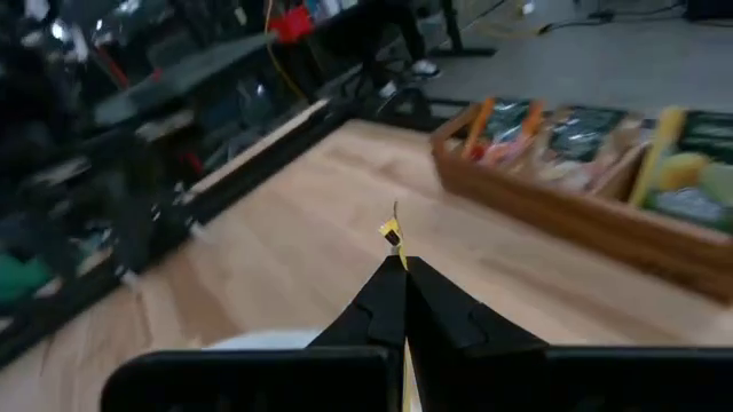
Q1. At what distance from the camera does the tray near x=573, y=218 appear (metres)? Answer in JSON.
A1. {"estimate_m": 0.266}

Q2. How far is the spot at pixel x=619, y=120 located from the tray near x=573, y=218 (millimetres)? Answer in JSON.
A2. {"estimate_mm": 80}

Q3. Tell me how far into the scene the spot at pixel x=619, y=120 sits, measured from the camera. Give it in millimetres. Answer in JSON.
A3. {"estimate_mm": 271}

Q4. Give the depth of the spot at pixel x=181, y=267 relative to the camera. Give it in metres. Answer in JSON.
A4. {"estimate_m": 0.494}

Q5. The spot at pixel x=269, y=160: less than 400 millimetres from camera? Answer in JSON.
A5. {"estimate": false}

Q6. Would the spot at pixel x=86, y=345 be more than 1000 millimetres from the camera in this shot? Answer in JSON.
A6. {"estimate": false}

